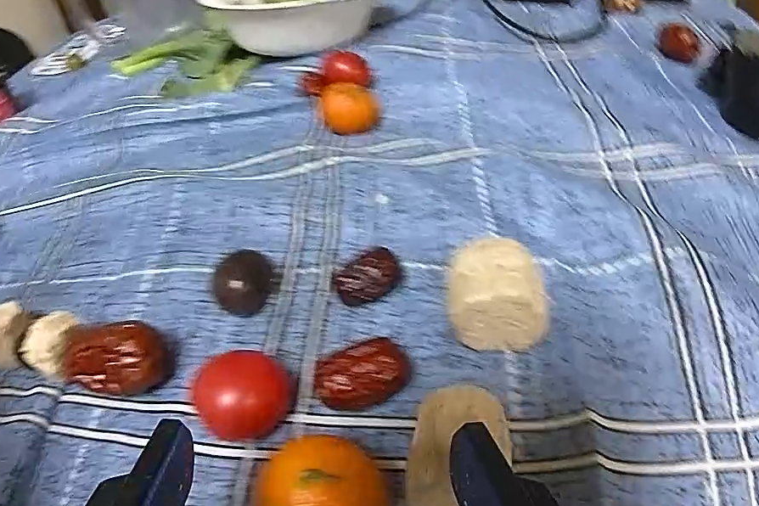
**Quick check: the red tomato wider than 70 mm?
[1] No
[2] Yes**
1

**Quick one: the loose orange or the red tomato, which is farther out from the camera?
[1] the red tomato
[2] the loose orange**
1

**Find the real distance, not the image one, between the loose orange at x=323, y=498 and the red tomato at x=240, y=392.
[1] 33 mm
[2] 47 mm**
2

